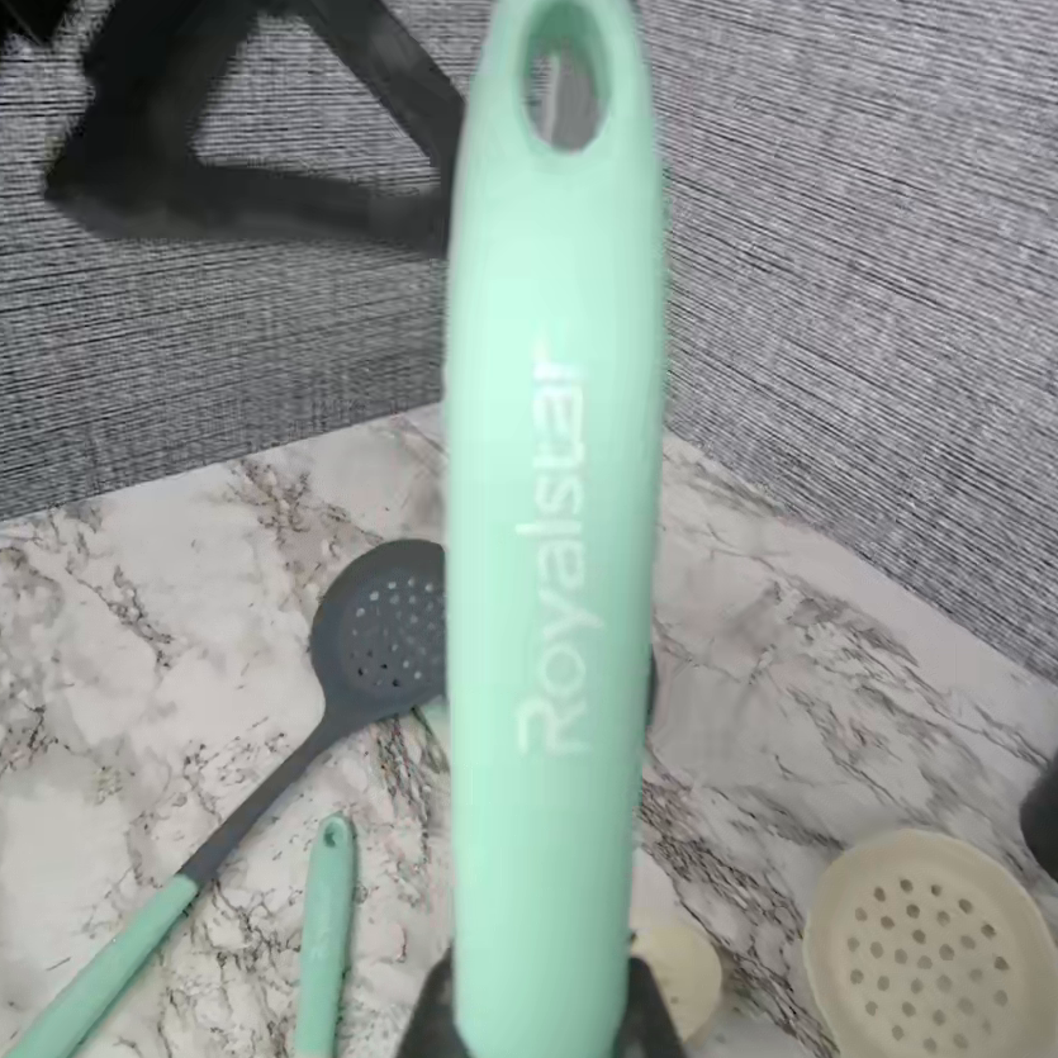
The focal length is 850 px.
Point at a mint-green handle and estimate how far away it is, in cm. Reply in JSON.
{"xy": [559, 217], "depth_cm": 5.8}
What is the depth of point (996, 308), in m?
0.582
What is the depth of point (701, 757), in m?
0.500
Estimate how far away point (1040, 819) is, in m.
0.466
